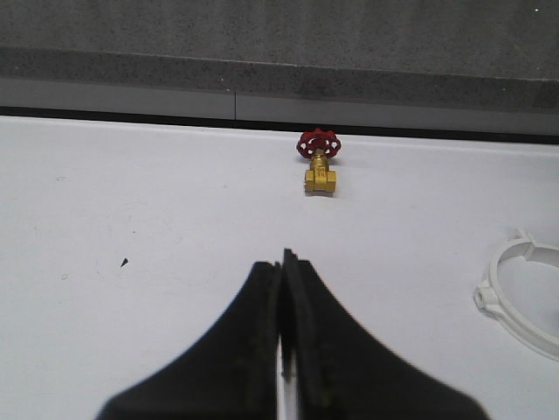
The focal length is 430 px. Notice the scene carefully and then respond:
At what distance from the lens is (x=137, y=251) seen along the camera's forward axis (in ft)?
1.346

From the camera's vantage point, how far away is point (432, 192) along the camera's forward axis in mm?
494

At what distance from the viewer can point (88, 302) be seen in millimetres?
368

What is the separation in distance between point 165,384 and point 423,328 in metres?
0.343

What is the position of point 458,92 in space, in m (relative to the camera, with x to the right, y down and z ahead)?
(0.215, -0.119, 0.522)

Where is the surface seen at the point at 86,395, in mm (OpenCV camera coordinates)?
(-140, 147, 312)

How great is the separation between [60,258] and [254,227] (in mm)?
184

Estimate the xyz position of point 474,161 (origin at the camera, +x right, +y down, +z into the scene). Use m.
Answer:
(0.244, -0.037, 0.540)

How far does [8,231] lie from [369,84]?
0.423 metres

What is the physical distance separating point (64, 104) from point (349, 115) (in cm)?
37.3

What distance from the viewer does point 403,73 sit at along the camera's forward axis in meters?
0.507

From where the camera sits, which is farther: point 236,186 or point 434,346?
point 236,186

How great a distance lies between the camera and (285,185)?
0.492 m

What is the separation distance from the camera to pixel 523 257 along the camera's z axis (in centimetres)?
42.8

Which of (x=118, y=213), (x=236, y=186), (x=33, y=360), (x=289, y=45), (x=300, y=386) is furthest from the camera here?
(x=289, y=45)

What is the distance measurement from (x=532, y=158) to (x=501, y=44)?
158 mm

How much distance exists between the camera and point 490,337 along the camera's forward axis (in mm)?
361

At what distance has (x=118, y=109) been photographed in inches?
22.29

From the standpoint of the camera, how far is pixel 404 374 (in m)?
0.066

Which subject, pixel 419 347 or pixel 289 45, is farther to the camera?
pixel 289 45

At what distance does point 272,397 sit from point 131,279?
0.351m

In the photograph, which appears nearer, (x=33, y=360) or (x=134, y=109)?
(x=33, y=360)

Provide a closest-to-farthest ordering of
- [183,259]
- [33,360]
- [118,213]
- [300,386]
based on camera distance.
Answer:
[300,386]
[33,360]
[183,259]
[118,213]
